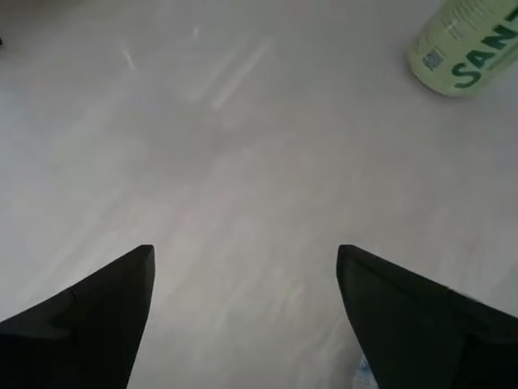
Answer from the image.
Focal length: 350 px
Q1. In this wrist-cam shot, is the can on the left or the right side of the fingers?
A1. right

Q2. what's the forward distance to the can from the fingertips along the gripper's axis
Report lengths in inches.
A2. 5.8

